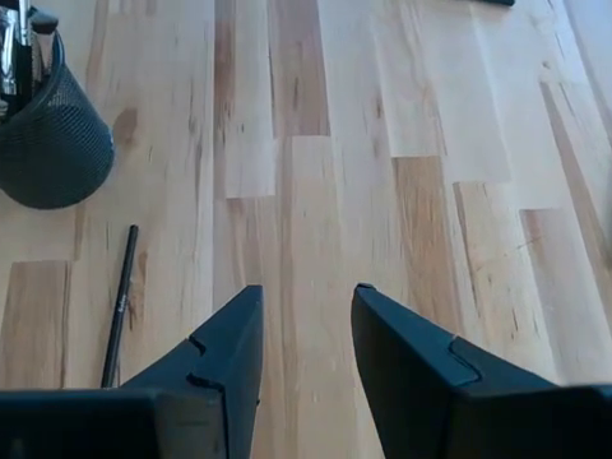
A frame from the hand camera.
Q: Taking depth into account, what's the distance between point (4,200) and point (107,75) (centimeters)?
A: 12.0
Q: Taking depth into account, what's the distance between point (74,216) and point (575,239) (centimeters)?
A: 35.4
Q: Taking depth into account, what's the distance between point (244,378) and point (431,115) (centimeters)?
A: 30.2
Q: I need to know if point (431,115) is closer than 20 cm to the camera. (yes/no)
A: no
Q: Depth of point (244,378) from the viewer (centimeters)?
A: 7.2
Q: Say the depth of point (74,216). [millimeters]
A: 271
